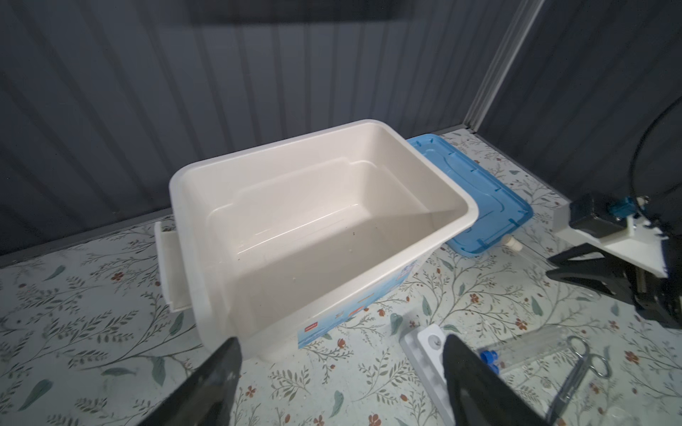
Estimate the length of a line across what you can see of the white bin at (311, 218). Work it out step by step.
Real size ≈ 32.7 cm
Edges: (186, 273), (473, 200)
Size in pixels = √((473 − 186)² + (273 − 200)²) = 296 px
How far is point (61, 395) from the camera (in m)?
0.286
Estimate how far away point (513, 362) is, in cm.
35.0
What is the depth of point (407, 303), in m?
0.394
